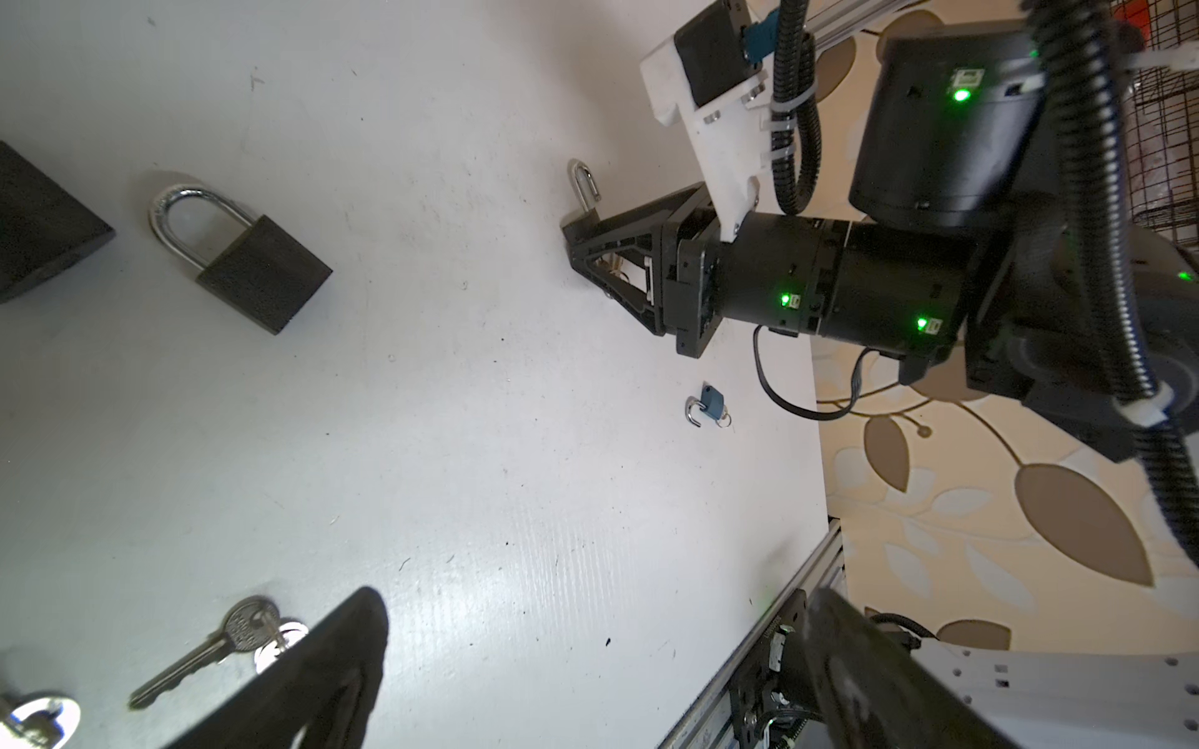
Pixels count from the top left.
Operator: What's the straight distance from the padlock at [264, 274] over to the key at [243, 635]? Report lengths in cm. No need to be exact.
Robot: around 12 cm
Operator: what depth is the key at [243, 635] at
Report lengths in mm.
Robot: around 150 mm
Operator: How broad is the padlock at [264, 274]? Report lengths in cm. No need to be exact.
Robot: around 3 cm
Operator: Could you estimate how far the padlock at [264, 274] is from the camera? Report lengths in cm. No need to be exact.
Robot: around 15 cm
